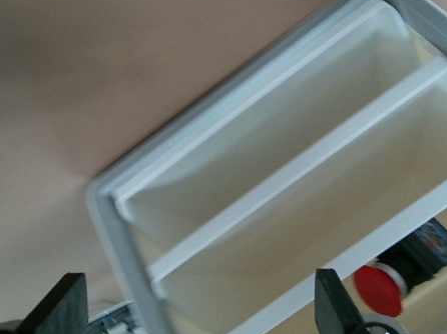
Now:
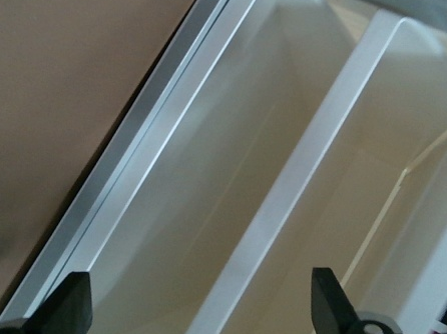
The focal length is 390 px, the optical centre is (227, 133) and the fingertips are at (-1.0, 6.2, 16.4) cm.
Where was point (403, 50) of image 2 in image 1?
out of view
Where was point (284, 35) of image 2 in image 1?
[376, 51]
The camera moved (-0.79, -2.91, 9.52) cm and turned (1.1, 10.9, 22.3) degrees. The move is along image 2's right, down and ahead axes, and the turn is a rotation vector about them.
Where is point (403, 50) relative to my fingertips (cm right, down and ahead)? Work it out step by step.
In image 1: out of view, so can't triangulate
Depth by eye ≈ 20.0 cm
Right of the camera = (x − centre x) × depth ÷ focal length = (403 − 227) × 20.0 ÷ 390 = 9.0 cm
Down from the camera = (y − centre y) × depth ÷ focal length = (50 − 133) × 20.0 ÷ 390 = -4.3 cm
From the fingertips = (right, down, depth) − fingertips = (9.0, -4.3, 20.0) − (-1.0, 6.2, 16.4) = (10.0, -10.5, 3.6) cm
Between the fingers? no
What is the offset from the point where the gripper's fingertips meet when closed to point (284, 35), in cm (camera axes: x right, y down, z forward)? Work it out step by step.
In image 1: (376, 51)
Lens distortion: small
Without the rotation = (376, 51) rotated by (-1.1, -10.9, -22.3) degrees = (259, 28)
Parallax in x = 259 − 284 = -25 px
Pixels from centre = 259 − 227 = 32 px
Depth = (focal length × move right − pixels from centre × move ahead) ÷ parallax = (390 × (-0.79) − 32 × 9.52) ÷ (-25) = (-308.1 − 304.64) ÷ (-25) = -612.74 ÷ (-25) = 24.5 cm
Right of the camera = (x − centre x) × depth ÷ focal length = (284 − 227) × 24.5 ÷ 390 = 3.6 cm
Down from the camera = (y − centre y) × depth ÷ focal length = (35 − 133) × 24.5 ÷ 390 = -6.2 cm
From the fingertips = (right, down, depth) − fingertips = (3.6, -6.2, 24.5) − (-1.0, 6.2, 16.4) = (4.6, -12.4, 8.1) cm
Between the fingers? no
